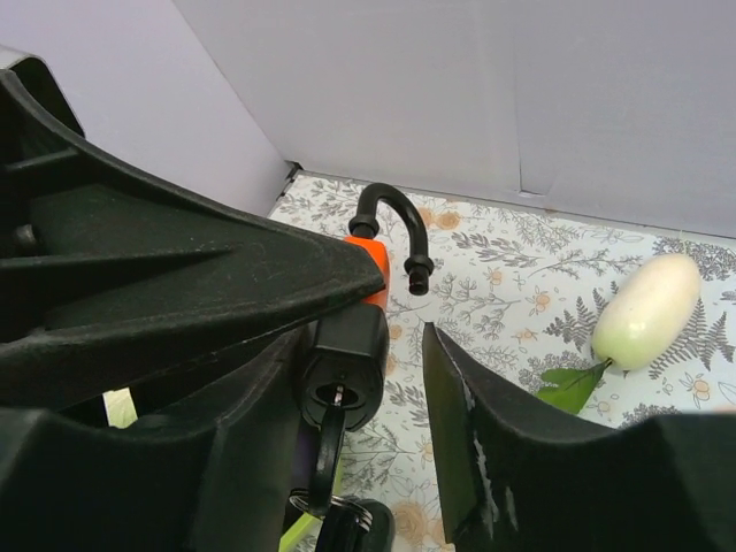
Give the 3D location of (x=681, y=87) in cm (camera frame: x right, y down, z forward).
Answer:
(25.1, -15.5, 35.8)

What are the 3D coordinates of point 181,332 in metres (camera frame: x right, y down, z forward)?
(-0.037, 0.010, 0.089)

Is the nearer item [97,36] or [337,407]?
[337,407]

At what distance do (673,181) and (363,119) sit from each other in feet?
1.14

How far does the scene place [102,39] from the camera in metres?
0.49

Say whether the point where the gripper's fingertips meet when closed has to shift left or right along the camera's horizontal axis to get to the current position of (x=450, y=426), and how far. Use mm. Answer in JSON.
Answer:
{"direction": "right", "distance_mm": 20}

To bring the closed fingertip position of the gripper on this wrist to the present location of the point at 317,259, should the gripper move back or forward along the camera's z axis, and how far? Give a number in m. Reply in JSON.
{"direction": "back", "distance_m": 0.037}

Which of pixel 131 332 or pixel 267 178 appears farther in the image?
pixel 267 178

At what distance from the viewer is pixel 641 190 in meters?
0.46

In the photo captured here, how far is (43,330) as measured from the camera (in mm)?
90

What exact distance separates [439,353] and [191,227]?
7.2 centimetres

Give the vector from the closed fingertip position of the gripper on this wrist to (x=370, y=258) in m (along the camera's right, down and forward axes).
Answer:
(0.002, -0.025, -0.033)

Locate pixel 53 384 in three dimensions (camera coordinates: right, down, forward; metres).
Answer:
(-0.058, 0.019, 0.082)

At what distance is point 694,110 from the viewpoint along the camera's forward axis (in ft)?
1.21

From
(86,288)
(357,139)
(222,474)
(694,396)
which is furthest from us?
(357,139)

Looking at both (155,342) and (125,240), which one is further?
(125,240)

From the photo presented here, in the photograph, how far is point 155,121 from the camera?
563mm

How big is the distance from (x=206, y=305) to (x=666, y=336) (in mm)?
407

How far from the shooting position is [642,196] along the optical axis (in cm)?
46.4

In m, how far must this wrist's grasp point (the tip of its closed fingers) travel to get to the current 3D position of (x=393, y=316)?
0.38

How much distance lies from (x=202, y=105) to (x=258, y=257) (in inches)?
23.17

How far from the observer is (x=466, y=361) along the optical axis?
0.367 ft

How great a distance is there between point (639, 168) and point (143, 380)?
19.01 inches

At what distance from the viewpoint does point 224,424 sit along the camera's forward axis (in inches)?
2.88

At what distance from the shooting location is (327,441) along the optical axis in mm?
106

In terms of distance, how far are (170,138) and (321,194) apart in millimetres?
219

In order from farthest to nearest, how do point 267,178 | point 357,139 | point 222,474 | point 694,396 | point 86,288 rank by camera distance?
point 267,178 > point 357,139 > point 694,396 > point 86,288 > point 222,474
